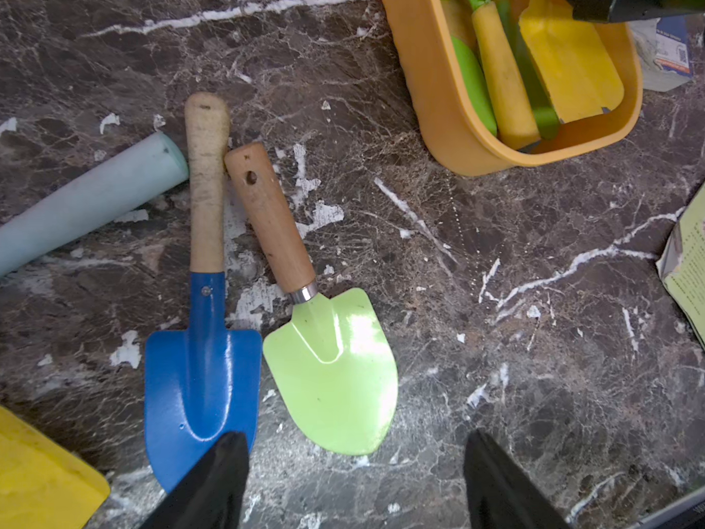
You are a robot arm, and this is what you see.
Scanning the picture right to left like Arabic text, which would you reach first, the pale-blue plastic handle or the lime shovel located at (330, 357)?
The lime shovel
If a pointer landed on the lime shovel located at (330, 357) when it was meant for the pale-blue plastic handle, which direction would correct it, left or right?
Left
